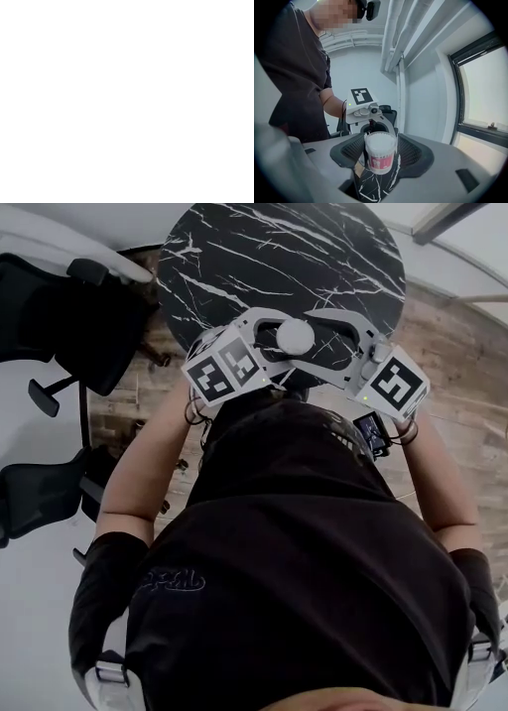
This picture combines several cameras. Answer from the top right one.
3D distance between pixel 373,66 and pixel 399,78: 82.9 cm
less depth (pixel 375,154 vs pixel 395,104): pixel 375,154
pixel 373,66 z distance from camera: 139.1 cm
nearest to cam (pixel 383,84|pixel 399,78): pixel 399,78
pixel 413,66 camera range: 88.8 cm
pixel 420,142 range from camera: 6.3 cm
